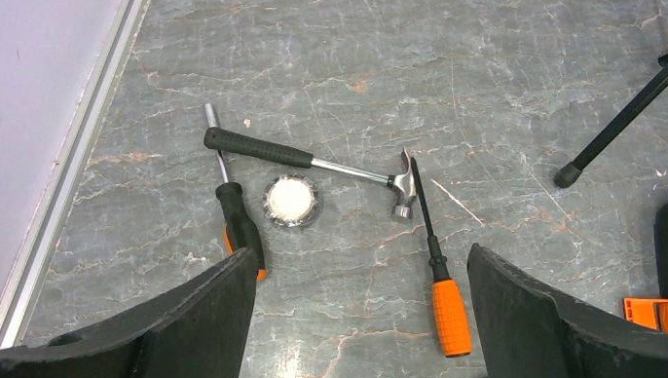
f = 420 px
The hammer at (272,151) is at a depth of 42 cm.
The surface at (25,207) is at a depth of 45 cm.
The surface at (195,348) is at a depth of 10 cm.
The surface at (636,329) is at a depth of 7 cm.
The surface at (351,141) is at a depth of 44 cm.
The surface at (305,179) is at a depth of 41 cm.
